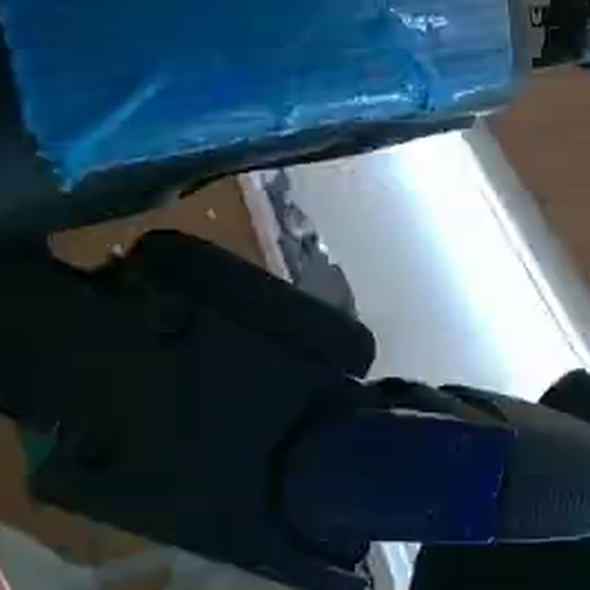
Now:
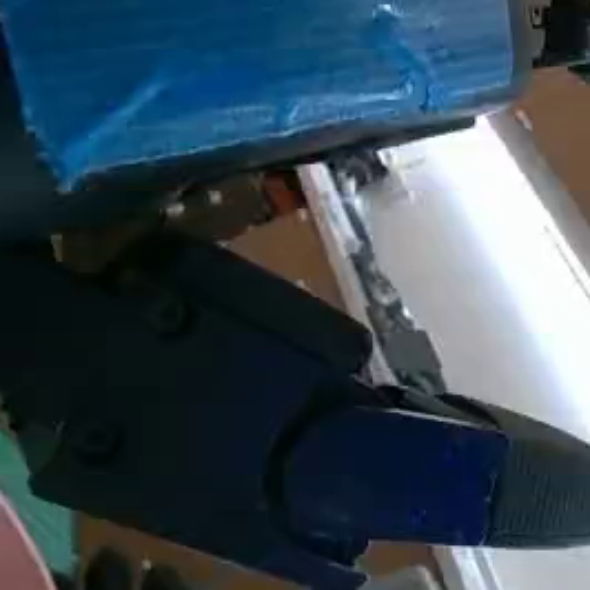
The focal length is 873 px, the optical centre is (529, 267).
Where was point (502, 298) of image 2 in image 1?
[419, 234]
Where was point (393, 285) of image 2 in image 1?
[309, 217]
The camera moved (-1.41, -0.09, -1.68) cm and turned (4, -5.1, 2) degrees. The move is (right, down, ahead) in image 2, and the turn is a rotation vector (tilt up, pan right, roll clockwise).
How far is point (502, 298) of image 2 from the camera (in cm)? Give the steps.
Match in image 1: (419, 234)
Lens distortion: small
Without the rotation = (419, 234) rotated by (-4, 5.1, -2) degrees = (497, 297)
Parallax in x = 497 - 502 = -5 px, too small to triangulate
Depth by eye ≈ 264.3 cm
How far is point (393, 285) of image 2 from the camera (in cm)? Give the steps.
Match in image 1: (309, 217)
Lens distortion: small
Without the rotation = (309, 217) rotated by (-4, 5.1, -2) degrees = (390, 285)
Parallax in x = 390 - 393 = -3 px, too small to triangulate
Depth by eye ≈ 271.4 cm
